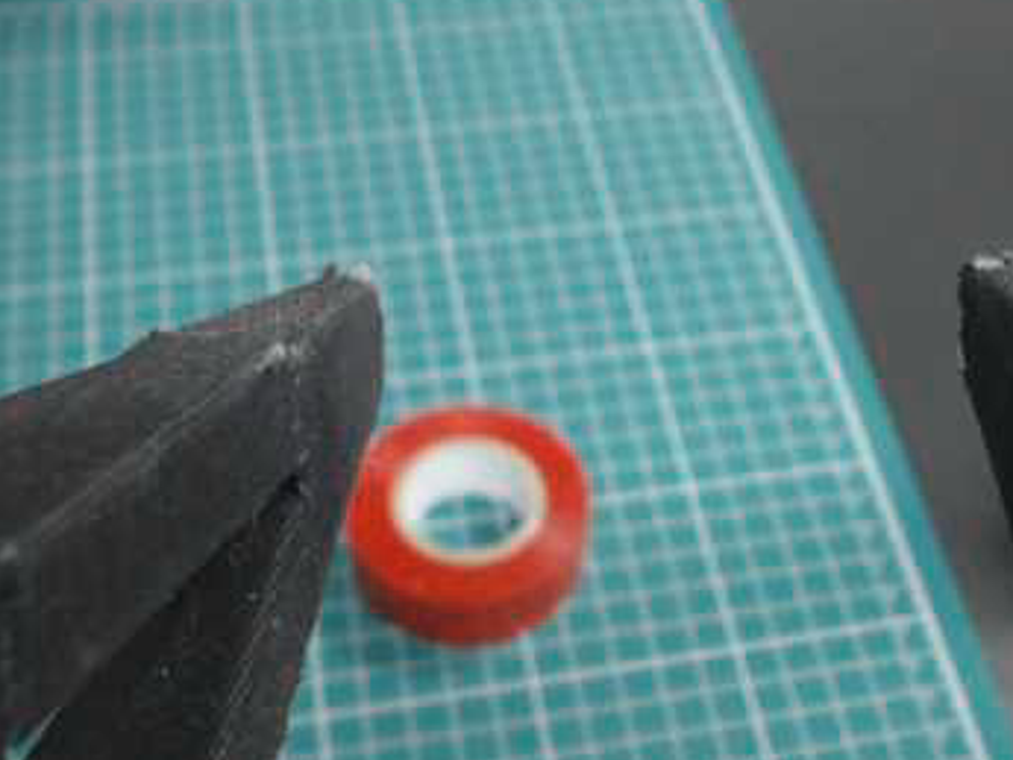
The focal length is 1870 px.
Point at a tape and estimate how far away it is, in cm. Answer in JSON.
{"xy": [441, 591], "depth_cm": 44.1}
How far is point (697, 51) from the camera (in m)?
0.626
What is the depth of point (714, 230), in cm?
56.4
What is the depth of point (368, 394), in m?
0.160
